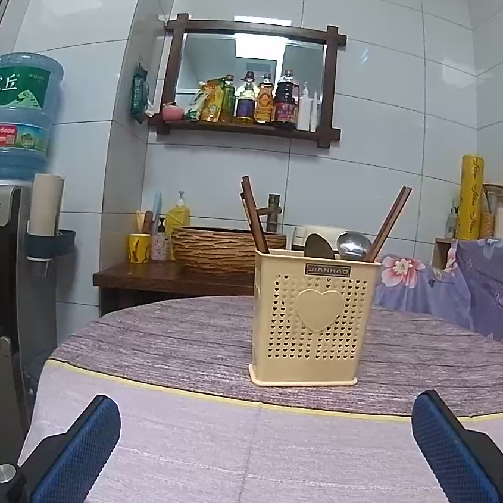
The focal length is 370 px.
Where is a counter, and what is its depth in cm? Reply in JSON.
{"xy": [325, 488], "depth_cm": 25.0}
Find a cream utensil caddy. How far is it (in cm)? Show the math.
Position in the image: (305, 318)
Edges: (253, 316), (366, 324)
Size in the image = √((366 − 253)² + (324 − 316)²) = 113 px
Actual size ≈ 13.5 cm
Depth = focal length × actual size ÷ size in the image = 370 × 13.5 ÷ 113 = 44.2 cm
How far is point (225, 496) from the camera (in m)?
0.232
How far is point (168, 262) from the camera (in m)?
1.307
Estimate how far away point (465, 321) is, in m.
1.089
